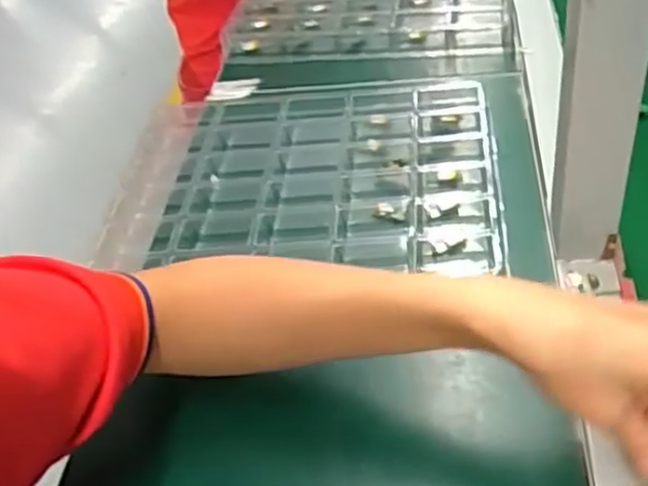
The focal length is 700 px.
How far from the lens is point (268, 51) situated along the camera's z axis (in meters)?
0.73

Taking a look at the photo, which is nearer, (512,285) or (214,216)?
(512,285)

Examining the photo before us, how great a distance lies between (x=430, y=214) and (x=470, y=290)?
8.16 inches

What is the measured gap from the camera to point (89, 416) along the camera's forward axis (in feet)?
1.14

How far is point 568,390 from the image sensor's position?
0.998 feet

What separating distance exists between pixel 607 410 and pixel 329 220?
28.0 centimetres

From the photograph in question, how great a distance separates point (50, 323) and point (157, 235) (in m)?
0.23

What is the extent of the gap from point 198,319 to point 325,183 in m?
0.21

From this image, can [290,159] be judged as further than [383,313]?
Yes

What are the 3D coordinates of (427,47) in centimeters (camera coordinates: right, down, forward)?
(10.7, -19.4, 69.4)

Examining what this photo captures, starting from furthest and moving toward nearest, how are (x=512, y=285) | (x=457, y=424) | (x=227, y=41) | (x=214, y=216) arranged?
(x=227, y=41)
(x=214, y=216)
(x=457, y=424)
(x=512, y=285)

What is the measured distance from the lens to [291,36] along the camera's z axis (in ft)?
2.36

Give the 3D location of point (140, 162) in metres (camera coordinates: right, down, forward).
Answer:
(-0.143, -0.065, 0.613)

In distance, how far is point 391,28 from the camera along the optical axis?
703 mm

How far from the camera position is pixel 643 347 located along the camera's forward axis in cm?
29.0

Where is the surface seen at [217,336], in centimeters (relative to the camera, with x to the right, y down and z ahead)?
(-5.3, 5.0, 38.4)

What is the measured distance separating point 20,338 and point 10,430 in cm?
3.8

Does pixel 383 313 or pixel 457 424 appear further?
pixel 457 424

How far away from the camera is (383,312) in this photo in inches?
13.42

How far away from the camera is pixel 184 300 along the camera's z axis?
38.6 cm

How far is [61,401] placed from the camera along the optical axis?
32.8 centimetres

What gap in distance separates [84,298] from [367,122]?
31.9 centimetres

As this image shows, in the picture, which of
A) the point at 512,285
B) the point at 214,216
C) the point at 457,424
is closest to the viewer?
the point at 512,285
